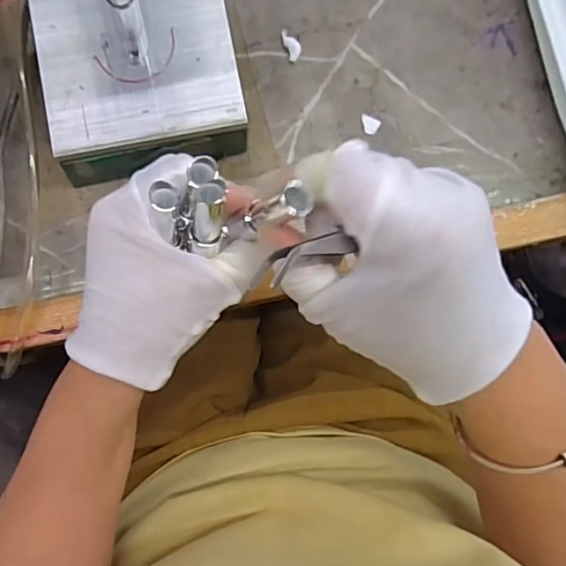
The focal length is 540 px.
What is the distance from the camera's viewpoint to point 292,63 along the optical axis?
0.39 meters

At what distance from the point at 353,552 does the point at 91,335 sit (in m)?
0.17

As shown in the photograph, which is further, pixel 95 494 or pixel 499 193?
pixel 499 193

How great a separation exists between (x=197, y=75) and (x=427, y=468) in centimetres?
29.5

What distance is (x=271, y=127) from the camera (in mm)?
386

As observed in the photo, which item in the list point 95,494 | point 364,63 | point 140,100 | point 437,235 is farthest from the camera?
point 364,63

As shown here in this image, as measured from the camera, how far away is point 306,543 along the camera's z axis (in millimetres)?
276

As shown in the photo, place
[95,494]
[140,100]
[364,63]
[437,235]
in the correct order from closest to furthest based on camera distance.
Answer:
[437,235], [95,494], [140,100], [364,63]

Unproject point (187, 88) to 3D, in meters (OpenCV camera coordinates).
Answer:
(-0.060, -0.119, 0.331)

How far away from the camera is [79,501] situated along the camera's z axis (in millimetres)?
263

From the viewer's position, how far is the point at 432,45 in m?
0.41

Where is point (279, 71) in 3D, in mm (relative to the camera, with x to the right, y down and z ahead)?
(-4, -150, 393)

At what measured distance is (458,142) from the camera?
1.321 feet

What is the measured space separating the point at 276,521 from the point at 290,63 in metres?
0.31

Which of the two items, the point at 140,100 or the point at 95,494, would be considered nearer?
the point at 95,494

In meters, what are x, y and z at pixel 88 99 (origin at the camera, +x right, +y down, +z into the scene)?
(-0.120, -0.112, 0.323)

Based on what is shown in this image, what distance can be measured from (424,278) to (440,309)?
0.047 ft

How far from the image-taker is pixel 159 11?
334 millimetres

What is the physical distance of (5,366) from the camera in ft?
1.07

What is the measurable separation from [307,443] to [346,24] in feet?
1.00

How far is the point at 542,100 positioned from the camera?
410 millimetres

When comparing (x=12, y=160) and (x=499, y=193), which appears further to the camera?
(x=499, y=193)

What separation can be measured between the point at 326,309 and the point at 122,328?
0.308 feet
